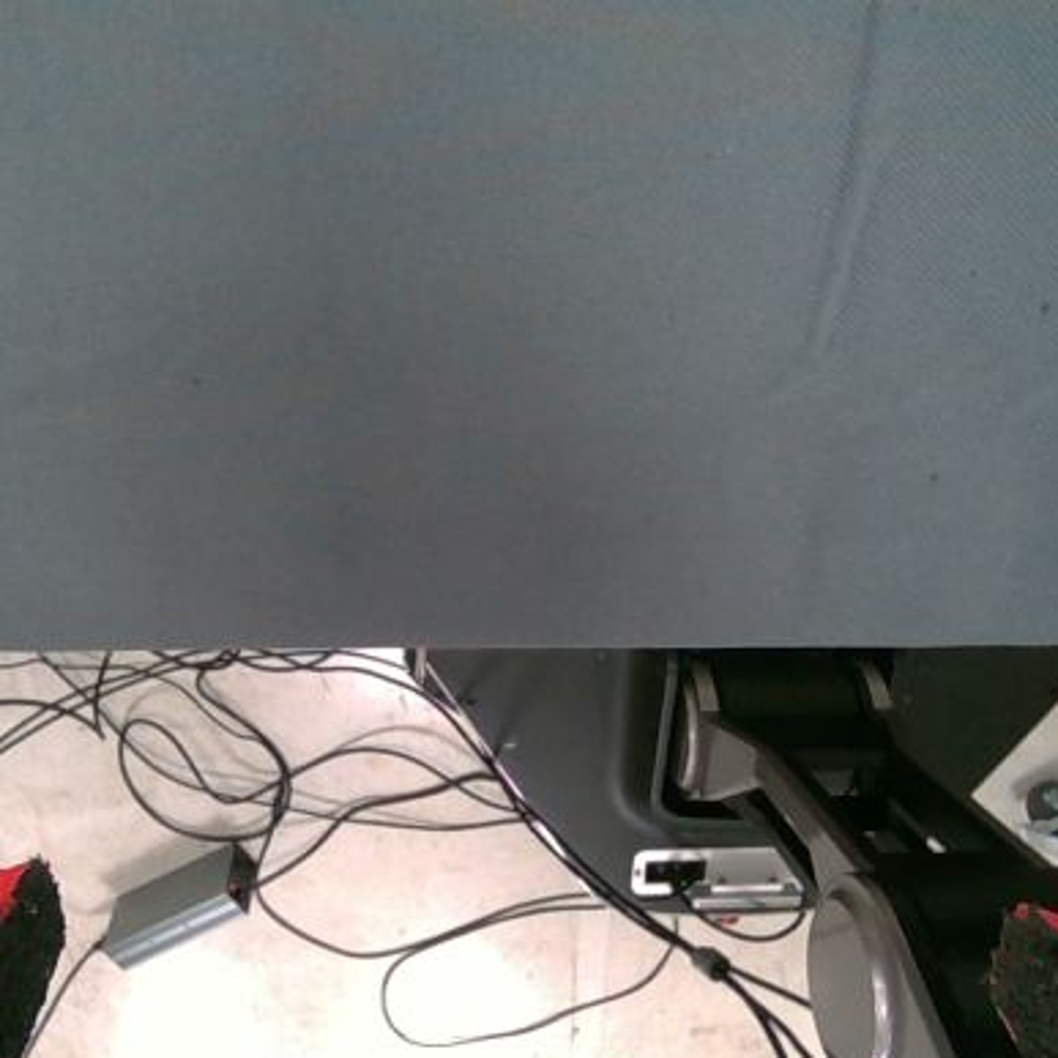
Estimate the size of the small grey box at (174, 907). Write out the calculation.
Real size: about 23.4 cm
Opposite edges: (105, 941), (256, 869)
Apparent size = sqrt((256 - 105)^2 + (941 - 869)^2) = 167 px
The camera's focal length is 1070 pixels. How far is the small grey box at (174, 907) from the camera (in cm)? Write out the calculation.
Depth = focal length * real size / apparent size = 1070 * 23.4 / 167 = 149.9 cm
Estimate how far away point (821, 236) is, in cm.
20.6
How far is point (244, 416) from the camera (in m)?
0.223
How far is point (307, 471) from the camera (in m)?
0.229
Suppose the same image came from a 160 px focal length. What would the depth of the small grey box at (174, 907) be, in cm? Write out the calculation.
Depth = focal length * real size / apparent size = 160 * 23.4 / 167 = 22.4 cm
